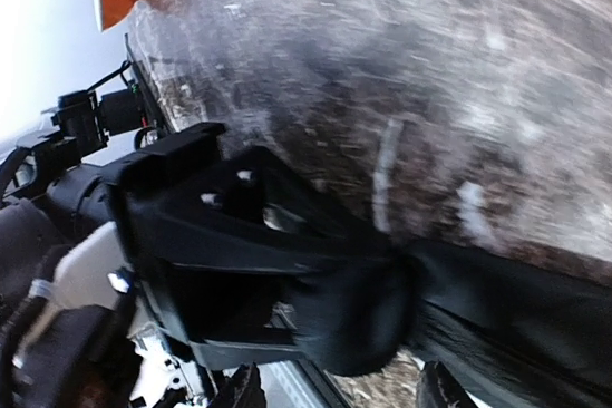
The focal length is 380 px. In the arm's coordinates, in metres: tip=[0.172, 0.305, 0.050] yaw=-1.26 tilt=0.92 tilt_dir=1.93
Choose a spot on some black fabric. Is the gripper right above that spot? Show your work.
Black fabric: pixel (596, 369)
Going straight down, the gripper lands at: (437, 316)
Error right in the image ≈ 0.051 m
Error up in the image ≈ 0.018 m, ignoring height (the point only appears below the landing spot because of the viewpoint)
Image right, in the arm's axes = (cos(yaw), sin(yaw)) = (cos(-1.26), sin(-1.26)) = (0.306, -0.952)
Image up, in the arm's axes = (-sin(yaw), cos(yaw)) = (0.952, 0.306)
Move = error right × image right + error up × image up = 0.051 × (0.306, -0.952) + 0.018 × (0.952, 0.306) = (0.033, -0.043) m
Goal = tip + move = (0.172, 0.305) + (0.033, -0.043) = (0.205, 0.262) m
Length of the move = √(0.033² + (-0.043)²) = 0.054 m
Lined up (within 0.02 m)? 0.054 ≥ 0.02, so no
